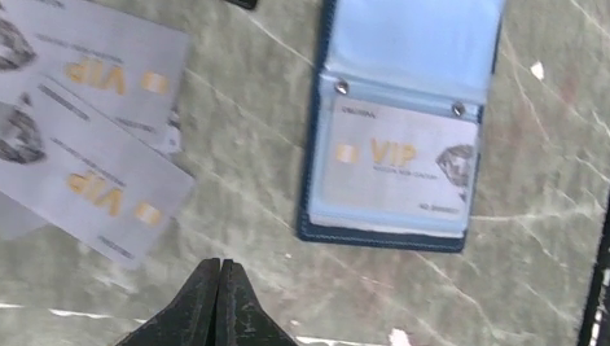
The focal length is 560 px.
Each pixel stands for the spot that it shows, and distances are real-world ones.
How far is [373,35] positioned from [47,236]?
0.187 metres

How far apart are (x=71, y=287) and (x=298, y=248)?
0.115 m

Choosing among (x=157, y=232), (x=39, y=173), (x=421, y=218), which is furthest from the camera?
(x=421, y=218)

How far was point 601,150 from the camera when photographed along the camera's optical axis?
0.366 meters

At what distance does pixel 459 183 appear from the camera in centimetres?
31.5

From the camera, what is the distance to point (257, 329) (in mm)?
93

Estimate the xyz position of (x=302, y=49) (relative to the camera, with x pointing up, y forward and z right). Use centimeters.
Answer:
(6.2, 29.0, -0.2)

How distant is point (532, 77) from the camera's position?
1.130ft

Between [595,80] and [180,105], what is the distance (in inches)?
10.01

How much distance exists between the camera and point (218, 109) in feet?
0.901

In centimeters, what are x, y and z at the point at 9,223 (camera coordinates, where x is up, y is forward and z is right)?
(-2.3, 23.9, -13.4)

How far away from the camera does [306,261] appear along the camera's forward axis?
0.967 feet

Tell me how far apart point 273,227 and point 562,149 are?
0.188m

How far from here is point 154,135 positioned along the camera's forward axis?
0.856 ft

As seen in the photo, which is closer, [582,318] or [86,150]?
[86,150]

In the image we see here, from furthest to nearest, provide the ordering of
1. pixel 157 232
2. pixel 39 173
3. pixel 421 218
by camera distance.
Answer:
pixel 421 218 > pixel 157 232 > pixel 39 173

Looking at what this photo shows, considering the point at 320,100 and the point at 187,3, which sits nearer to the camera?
the point at 187,3

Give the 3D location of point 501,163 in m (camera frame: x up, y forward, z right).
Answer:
(0.005, 0.339, 0.113)

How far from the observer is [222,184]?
27.7 centimetres

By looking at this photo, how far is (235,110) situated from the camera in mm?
278

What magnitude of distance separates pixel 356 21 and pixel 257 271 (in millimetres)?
136

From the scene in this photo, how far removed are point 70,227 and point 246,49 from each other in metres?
0.121
